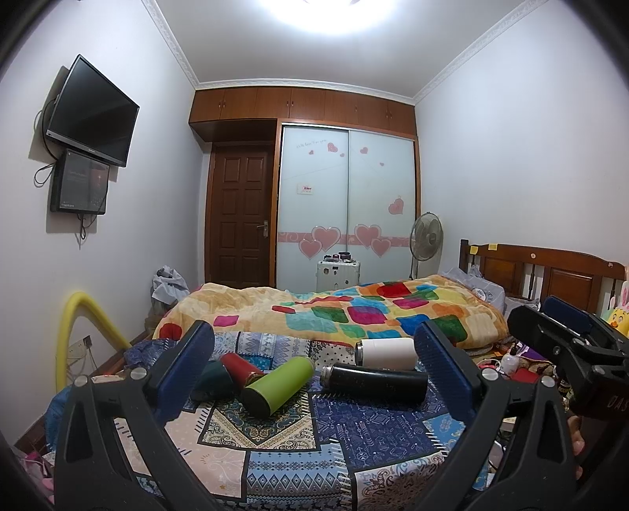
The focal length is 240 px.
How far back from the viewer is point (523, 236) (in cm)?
107.5

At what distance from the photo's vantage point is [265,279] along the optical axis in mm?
2932

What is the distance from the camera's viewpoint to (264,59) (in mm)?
1744

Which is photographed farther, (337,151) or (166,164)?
(337,151)

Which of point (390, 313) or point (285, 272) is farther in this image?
point (285, 272)

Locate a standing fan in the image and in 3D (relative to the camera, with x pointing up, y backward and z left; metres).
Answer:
[427,238], at (0.127, -1.928, -0.962)

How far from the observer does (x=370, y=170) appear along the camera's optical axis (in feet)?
7.800

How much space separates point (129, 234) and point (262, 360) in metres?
1.417

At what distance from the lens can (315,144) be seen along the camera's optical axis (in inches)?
91.06

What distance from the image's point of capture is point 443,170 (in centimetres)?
196.3

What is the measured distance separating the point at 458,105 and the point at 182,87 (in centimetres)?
263.6

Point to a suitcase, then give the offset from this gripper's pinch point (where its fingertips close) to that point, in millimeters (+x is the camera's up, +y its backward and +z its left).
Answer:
[338,274], offset (-144, -1889, -195)

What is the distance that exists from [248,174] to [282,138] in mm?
796

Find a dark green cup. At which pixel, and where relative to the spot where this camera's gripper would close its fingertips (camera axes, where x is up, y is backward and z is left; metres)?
[214, 379], offset (-0.194, -0.236, 0.182)

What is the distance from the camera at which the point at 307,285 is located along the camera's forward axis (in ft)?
7.857

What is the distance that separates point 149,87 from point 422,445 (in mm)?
2338

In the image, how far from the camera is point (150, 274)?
165.2 cm

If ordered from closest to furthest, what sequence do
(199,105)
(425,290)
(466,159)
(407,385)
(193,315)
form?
(407,385)
(193,315)
(425,290)
(466,159)
(199,105)

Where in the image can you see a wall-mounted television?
(92, 112)

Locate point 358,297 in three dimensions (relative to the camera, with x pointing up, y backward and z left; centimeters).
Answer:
(-21.9, -117.3, -21.4)

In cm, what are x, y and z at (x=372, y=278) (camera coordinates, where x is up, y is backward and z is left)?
(-26.1, -244.0, -59.1)
